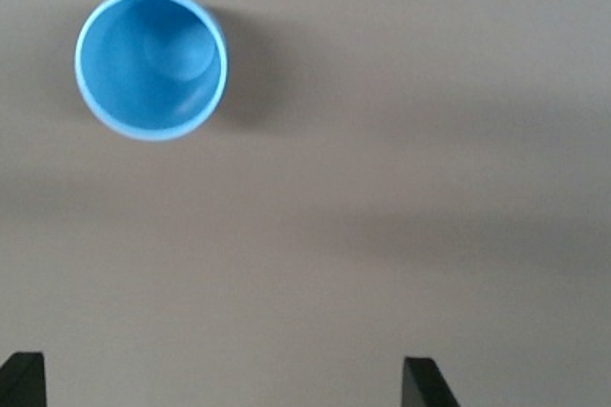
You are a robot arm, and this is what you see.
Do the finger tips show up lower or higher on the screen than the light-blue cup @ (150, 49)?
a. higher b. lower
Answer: b. lower
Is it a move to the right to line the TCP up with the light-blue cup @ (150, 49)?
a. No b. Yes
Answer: a. No
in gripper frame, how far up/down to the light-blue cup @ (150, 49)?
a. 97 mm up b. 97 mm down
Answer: a. 97 mm up
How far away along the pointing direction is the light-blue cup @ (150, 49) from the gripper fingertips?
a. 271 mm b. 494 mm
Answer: a. 271 mm
